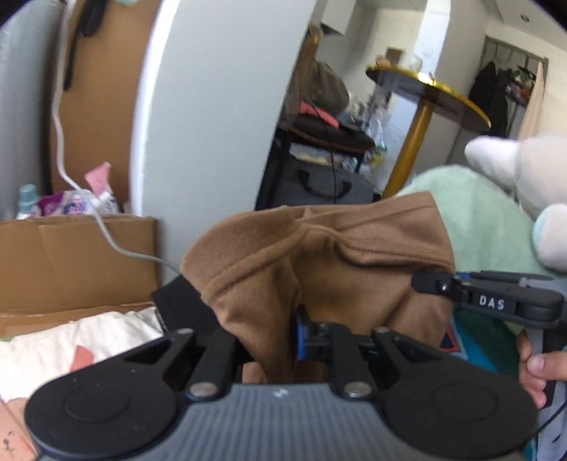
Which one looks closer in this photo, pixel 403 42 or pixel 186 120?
pixel 186 120

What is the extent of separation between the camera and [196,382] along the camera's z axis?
0.063 metres

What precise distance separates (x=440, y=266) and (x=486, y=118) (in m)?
0.784

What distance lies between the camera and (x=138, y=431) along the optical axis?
40 mm

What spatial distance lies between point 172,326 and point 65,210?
1.029 feet

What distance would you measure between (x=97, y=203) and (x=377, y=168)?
192.0cm

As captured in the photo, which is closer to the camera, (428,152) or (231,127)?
(231,127)

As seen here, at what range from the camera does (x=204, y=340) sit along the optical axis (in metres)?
0.094

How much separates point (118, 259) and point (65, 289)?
0.156 metres

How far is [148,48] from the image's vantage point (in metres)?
0.423

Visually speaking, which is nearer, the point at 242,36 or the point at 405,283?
the point at 405,283

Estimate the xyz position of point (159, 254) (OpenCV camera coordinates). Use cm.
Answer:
(-23.5, 0.6, 47.5)

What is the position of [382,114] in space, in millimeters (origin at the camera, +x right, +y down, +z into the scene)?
(813, -1083, 1773)

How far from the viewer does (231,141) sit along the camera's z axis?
0.431 meters

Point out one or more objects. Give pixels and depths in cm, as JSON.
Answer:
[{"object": "white pillar", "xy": [213, 106], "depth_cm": 37.4}]

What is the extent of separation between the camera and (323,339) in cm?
10.1

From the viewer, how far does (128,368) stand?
62 mm

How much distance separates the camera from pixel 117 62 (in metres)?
0.420
